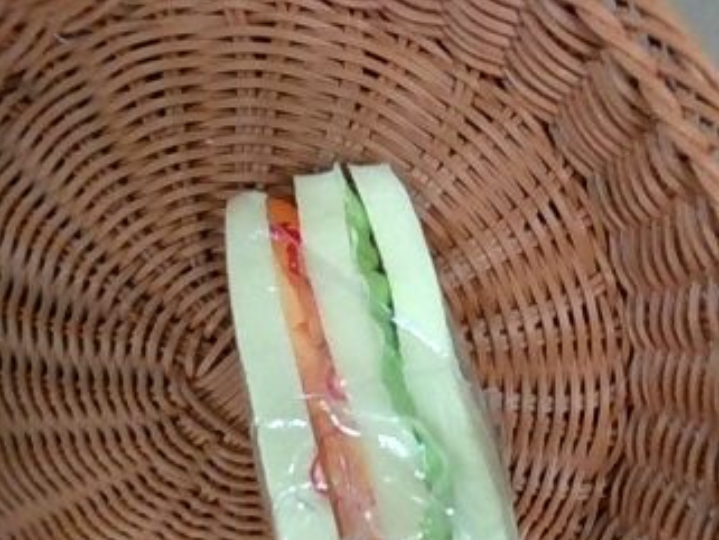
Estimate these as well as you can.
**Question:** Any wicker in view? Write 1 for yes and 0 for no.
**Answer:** 1

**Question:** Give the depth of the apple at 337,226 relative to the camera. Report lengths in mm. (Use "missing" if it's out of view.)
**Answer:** missing

